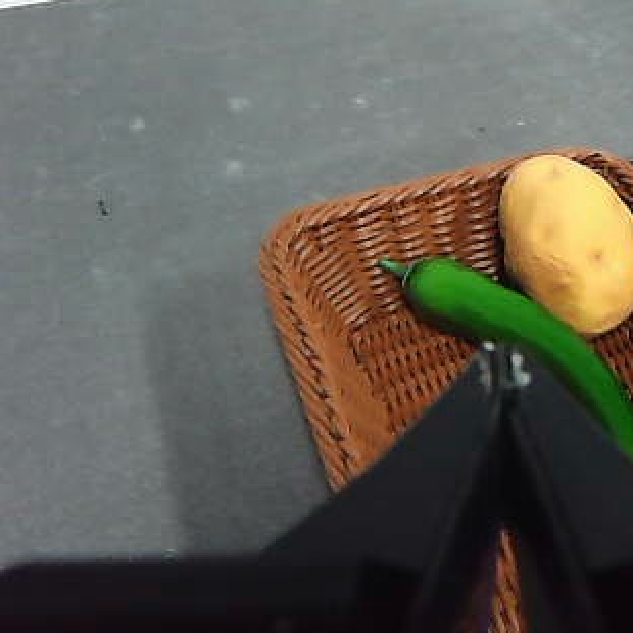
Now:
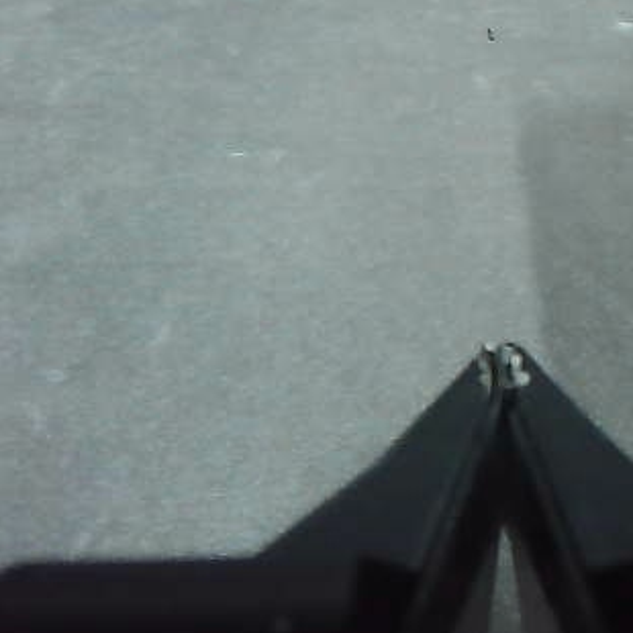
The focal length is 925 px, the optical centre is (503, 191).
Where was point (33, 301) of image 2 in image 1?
out of view
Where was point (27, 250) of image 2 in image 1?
out of view
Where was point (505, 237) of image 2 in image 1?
[143, 463]
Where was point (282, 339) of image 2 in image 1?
out of view
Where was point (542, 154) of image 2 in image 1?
[168, 352]
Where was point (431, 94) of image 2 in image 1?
[53, 304]
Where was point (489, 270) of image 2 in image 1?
[131, 505]
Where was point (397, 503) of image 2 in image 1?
on the gripper
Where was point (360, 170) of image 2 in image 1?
out of view
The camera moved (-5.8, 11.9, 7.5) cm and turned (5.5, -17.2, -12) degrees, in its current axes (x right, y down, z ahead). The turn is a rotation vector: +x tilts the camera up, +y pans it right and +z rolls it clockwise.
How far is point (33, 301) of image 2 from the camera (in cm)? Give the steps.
Match in image 1: out of view, so can't triangulate
Depth by eye ~ 31.5 cm
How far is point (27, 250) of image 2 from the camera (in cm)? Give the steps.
Match in image 1: out of view, so can't triangulate
Depth by eye ~ 33.8 cm
